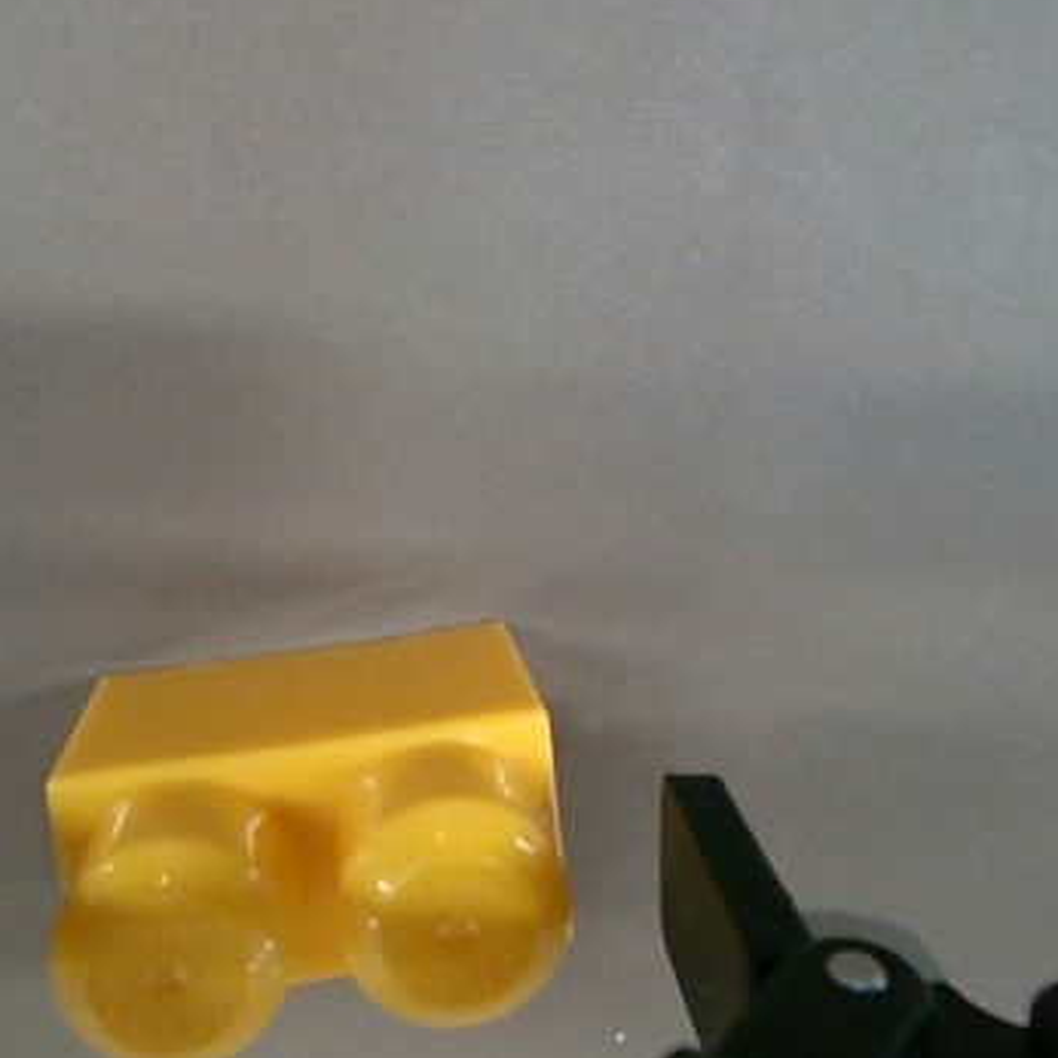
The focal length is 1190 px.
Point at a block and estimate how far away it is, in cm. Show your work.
Position in the image: (316, 814)
Edges: (65, 884), (555, 815)
Span in the image = √((555 − 65)² + (884 − 815)²) = 495 px
Actual span ≈ 5.7 cm
Distance = focal length × actual span / span in the image = 1190 × 5.7 / 495 = 13.7 cm
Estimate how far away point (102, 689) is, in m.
0.173
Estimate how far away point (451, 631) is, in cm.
18.1
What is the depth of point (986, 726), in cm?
18.9
